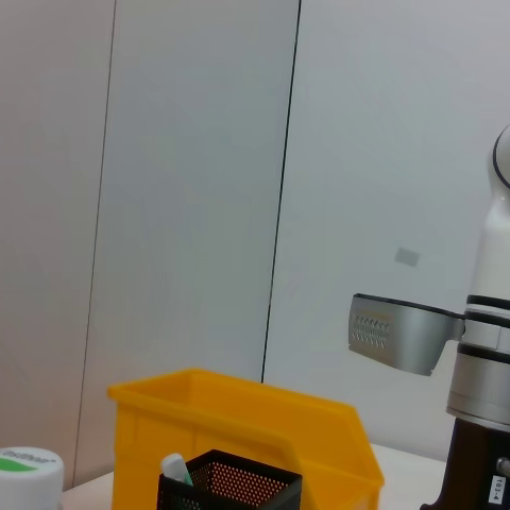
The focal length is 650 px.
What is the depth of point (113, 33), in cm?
64.5
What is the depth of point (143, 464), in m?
0.566
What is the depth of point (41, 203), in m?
0.588
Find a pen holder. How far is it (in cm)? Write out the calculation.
Pixel: (234, 483)
Edges: (158, 479), (301, 479)
Size in pixels = 301 - 158 = 143 px
Physical size ≈ 9.7 cm
Depth = focal length × physical size / size in pixels = 650 × 9.7 / 143 = 44.1 cm
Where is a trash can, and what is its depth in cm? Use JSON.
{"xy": [228, 425], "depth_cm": 51.5}
